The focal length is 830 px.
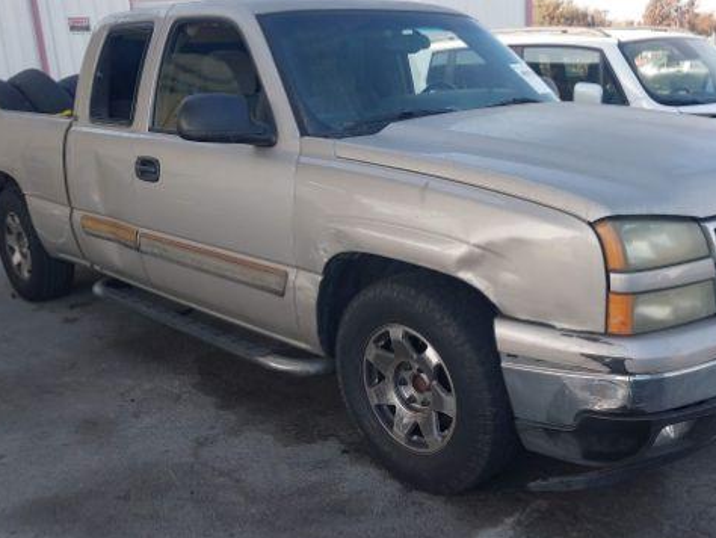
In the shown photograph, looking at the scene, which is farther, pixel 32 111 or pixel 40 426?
pixel 32 111

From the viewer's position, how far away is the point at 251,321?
393cm

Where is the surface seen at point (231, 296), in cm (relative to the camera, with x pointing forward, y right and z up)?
(393, -60, -13)

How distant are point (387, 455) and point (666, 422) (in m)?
1.20

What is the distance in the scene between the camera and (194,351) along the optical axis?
5070mm

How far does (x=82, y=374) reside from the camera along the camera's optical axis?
478cm

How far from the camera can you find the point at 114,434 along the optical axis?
3.98m

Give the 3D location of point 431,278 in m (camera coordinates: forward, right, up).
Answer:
(3.04, 0.27, -0.04)

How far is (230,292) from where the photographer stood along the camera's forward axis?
12.9 feet

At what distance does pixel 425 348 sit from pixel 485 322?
29 cm

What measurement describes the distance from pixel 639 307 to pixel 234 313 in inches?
82.6

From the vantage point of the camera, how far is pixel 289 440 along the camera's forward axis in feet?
12.6

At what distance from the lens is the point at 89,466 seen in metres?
3.68

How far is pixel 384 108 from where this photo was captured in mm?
3675

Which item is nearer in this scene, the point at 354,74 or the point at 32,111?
the point at 354,74

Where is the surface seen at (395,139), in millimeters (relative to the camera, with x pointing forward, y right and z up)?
(3283, 147, 511)

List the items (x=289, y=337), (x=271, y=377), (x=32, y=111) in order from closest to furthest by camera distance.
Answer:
(x=289, y=337)
(x=271, y=377)
(x=32, y=111)

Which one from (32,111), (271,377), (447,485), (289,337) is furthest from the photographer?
(32,111)

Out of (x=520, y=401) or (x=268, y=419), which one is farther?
(x=268, y=419)

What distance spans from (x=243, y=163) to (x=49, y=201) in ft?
7.20

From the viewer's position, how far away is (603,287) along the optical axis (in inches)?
98.0

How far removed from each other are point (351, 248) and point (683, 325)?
4.13 feet

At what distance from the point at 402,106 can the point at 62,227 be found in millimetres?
2582
